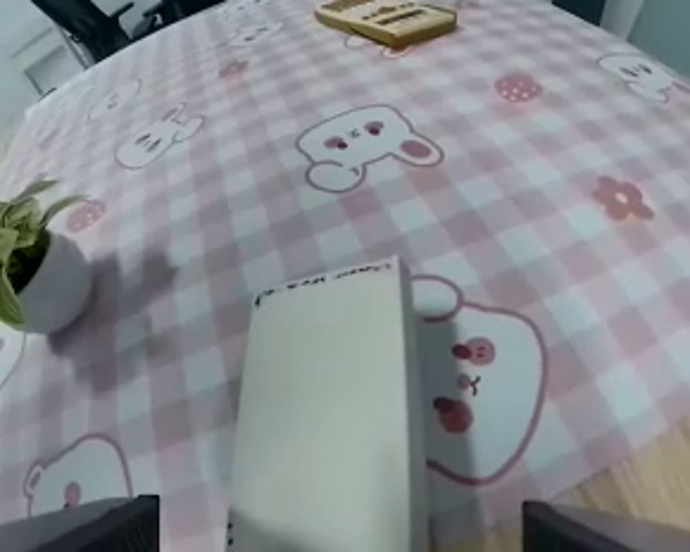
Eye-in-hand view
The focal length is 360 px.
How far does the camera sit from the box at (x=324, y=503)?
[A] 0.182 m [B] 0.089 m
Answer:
B
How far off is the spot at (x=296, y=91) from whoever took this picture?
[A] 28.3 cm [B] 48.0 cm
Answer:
A
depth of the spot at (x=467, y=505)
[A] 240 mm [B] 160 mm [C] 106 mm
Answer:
C
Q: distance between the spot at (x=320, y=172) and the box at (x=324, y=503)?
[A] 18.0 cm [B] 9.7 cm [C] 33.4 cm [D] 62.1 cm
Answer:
A
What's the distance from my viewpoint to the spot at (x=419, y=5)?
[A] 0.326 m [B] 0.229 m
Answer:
A
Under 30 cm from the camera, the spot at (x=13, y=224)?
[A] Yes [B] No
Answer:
A
